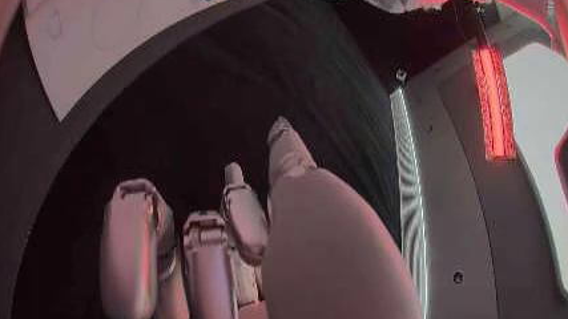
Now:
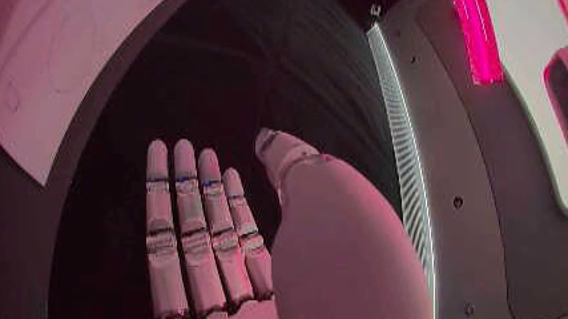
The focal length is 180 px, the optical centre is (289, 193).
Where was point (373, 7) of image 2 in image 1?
[399, 72]
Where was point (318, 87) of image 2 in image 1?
[335, 135]
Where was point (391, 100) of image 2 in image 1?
[404, 165]
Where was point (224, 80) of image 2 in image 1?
[247, 102]
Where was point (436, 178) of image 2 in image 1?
[439, 250]
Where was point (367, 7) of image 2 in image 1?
[394, 71]
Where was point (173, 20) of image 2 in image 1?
[212, 31]
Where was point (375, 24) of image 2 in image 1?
[399, 89]
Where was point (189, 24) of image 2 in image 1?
[226, 40]
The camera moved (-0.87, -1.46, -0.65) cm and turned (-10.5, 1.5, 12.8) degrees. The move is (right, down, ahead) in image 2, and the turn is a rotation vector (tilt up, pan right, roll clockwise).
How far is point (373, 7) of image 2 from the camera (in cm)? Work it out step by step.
Match in image 1: (399, 72)
Lens distortion: too large to triangulate
Depth by eye ≈ 196.8 cm
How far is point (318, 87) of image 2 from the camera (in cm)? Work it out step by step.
Match in image 1: (335, 135)
Lens distortion: too large to triangulate
Depth by eye ≈ 89.9 cm
